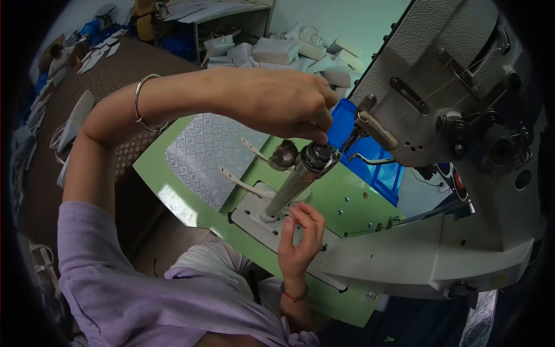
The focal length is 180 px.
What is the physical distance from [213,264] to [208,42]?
87.79 inches

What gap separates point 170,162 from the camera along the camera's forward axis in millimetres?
503

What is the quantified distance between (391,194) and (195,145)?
2.951ft

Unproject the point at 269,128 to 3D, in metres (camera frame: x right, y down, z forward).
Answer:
(-0.012, -0.041, 0.164)

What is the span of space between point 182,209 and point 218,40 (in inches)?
79.79

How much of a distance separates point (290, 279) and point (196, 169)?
1.406 feet

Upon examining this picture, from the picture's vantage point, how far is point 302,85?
0.470 ft

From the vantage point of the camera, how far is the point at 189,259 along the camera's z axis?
0.472m

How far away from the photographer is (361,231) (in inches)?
26.52

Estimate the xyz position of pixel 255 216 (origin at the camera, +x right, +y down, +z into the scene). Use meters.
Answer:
(-0.089, 0.144, 0.579)

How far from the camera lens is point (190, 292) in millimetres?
153

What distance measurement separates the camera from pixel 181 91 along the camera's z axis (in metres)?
0.119

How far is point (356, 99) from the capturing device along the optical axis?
0.112m

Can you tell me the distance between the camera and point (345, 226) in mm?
682

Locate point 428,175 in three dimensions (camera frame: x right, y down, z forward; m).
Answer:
(0.162, 0.002, 0.147)

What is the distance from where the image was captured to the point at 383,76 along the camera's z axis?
3.44 inches

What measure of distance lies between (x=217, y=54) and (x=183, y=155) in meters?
1.701
